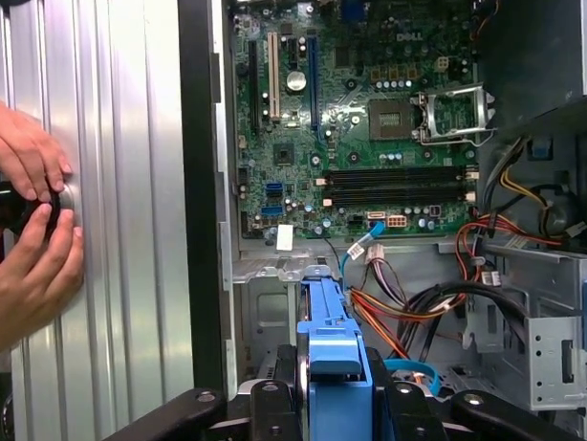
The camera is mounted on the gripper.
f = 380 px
- Depth reading at the open computer case at (257, 309)? [centimetres] Roughly is fine. Just the number.
= 41
- Depth order question: does the green motherboard at (356, 112) come after the disk at (332, 319) going away from the camera?
= yep
- How far is the open computer case at (257, 309) away from the ribbed metal table at (127, 180)? [centimetres] Roughly is fine. Just the number.
= 20
- how far away is the metal-framed processor socket at (450, 118) from the green motherboard at (356, 112)
[centimetres] Roughly is fine. Just the number.
= 10
- Calculate the distance from the bare metal drive cage at (552, 342) to the disk at (332, 319). [centimetres] Roughly is fine. Just the number.
= 17
